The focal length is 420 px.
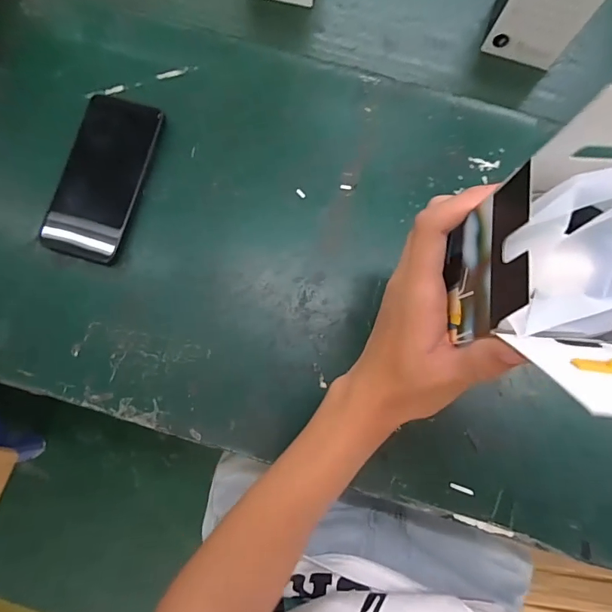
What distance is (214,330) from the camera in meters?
0.396

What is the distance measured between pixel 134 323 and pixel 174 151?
178mm

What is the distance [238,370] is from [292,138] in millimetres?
239

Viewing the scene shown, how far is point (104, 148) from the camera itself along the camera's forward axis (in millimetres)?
412

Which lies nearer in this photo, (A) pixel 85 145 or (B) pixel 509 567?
(A) pixel 85 145

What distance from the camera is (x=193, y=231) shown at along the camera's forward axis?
41.0 cm

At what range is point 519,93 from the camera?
0.488 meters

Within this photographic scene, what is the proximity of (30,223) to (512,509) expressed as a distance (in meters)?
0.524

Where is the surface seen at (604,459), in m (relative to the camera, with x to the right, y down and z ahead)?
(0.267, 0.139, 0.392)

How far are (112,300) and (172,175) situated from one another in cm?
13.8

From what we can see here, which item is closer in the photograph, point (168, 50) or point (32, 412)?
point (168, 50)

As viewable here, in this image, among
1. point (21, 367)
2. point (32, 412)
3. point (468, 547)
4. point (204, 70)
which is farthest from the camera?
point (32, 412)

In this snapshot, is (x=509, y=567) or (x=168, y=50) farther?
(x=509, y=567)

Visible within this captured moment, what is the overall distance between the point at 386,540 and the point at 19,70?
631mm

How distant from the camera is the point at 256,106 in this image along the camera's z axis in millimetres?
427

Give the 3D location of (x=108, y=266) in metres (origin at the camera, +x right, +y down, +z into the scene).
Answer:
(-0.191, -0.038, 0.394)

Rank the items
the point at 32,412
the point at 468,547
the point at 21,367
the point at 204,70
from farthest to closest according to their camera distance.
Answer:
the point at 32,412 > the point at 468,547 > the point at 204,70 > the point at 21,367

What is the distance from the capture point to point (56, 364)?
1.239ft

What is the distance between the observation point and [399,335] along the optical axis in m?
0.259

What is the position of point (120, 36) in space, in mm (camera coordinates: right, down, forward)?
(-201, -291, 444)

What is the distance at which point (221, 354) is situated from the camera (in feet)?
1.288

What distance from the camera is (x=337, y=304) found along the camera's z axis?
1.327 ft

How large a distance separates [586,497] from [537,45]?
1.440 ft
